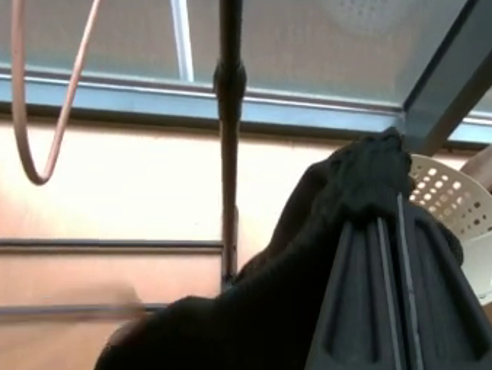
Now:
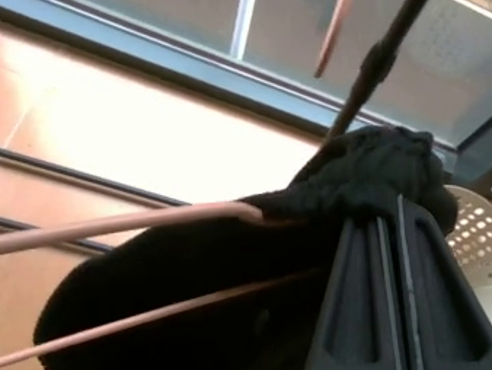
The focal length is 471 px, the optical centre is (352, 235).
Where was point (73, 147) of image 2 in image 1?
[10, 215]
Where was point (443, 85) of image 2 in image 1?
[366, 48]
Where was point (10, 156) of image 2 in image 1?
out of view
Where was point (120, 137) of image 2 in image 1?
[55, 192]
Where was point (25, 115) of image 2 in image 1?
out of view
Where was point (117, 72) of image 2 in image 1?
[34, 124]
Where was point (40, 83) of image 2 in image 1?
out of view
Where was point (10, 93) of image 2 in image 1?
out of view
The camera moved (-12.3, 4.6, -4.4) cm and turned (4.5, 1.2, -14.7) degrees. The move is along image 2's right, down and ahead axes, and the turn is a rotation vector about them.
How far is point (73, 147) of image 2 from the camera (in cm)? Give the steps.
In image 1: (10, 215)
Lens distortion: too large to triangulate
Estimated depth ≈ 113.5 cm
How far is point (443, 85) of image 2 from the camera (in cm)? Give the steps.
In image 1: (366, 48)
Lens distortion: small
Without the rotation = (366, 48) rotated by (-4.5, -1.2, 14.7) degrees = (397, 98)
Disparity in x = 397 - 443 = -46 px
Pixels from centre = 397 - 352 = 45 px
Depth = (focal length · move right - pixels from centre · move ahead) / disparity = (471 · (-12.3) - 45 · (-4.4)) / (-46) = (-5793.3 - (-198)) / (-46) = -5595.3 / (-46) = 121.6 cm
